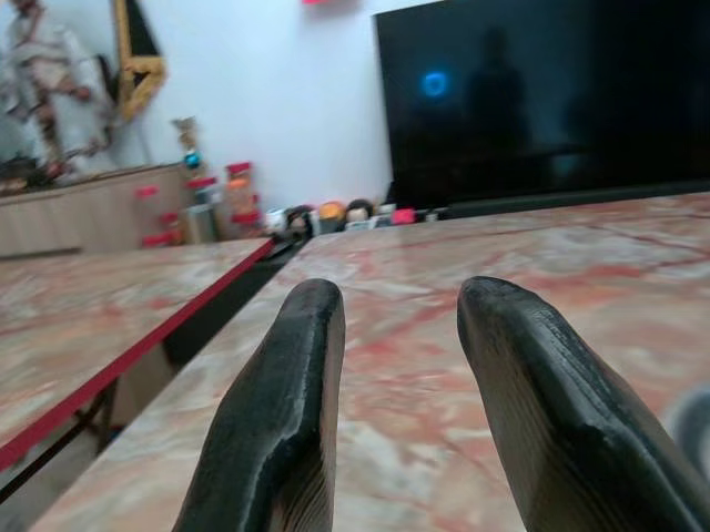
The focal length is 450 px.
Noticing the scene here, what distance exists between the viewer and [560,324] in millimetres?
73

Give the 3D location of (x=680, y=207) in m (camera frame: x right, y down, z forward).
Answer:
(0.582, -0.092, 0.789)

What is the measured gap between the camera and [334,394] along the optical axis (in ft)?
0.241

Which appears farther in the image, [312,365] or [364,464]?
[364,464]

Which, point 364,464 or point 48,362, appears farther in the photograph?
point 48,362

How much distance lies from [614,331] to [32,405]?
0.567 metres

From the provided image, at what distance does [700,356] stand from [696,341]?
0.082 feet

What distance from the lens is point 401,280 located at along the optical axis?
0.620 m

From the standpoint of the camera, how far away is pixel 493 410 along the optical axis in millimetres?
85

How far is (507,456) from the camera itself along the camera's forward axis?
7.9 cm

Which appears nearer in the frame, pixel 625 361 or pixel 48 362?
pixel 625 361

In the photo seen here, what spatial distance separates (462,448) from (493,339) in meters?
0.245

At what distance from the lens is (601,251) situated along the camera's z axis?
1.974ft

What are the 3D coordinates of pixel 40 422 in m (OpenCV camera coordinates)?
(-0.298, 0.156, 0.423)

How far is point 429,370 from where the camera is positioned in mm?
390

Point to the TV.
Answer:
(545, 101)

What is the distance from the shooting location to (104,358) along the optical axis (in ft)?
1.731

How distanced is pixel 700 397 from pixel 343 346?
0.805 ft
